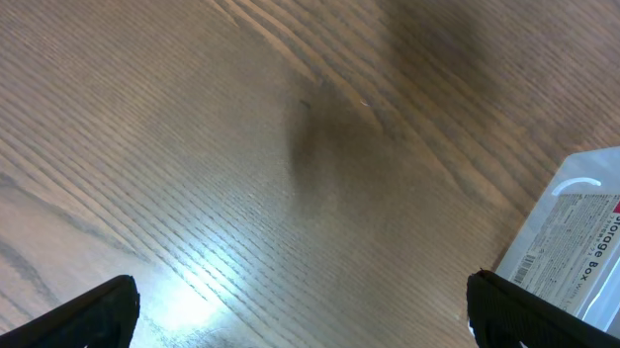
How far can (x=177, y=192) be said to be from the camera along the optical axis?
0.24 m

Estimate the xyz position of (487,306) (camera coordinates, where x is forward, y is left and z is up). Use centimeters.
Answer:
(8.4, -4.7, -3.5)

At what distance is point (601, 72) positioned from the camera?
0.834 feet

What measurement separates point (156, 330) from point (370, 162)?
0.20 m

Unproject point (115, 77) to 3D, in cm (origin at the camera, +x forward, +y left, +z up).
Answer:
(23.9, 14.6, 7.2)

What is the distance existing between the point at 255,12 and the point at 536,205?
0.871 feet

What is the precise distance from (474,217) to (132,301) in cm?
23.8

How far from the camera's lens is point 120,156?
239 mm

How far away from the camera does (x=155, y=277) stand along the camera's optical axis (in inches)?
9.41

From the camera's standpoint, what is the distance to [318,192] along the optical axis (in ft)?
0.80

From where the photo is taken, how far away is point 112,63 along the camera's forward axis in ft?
0.79

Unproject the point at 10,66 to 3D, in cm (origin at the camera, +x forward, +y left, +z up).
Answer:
(23.6, 22.1, 7.9)

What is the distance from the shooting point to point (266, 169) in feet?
0.80

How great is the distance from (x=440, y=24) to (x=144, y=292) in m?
0.30

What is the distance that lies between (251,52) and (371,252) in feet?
0.58

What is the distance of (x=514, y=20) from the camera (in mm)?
252

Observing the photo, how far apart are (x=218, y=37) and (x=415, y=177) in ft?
0.61

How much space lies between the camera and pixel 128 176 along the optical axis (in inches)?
9.41
